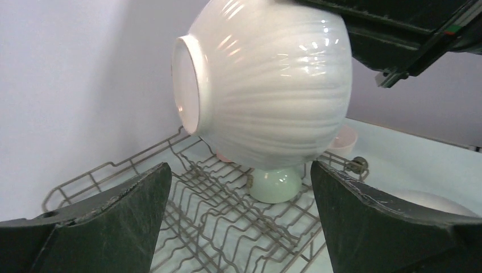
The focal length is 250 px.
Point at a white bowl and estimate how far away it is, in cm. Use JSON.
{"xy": [261, 56], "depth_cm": 10.5}
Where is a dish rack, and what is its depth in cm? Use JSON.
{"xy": [228, 233], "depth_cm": 45.5}
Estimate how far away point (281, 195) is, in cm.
48.9
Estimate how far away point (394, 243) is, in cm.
6.6
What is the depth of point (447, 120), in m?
0.625
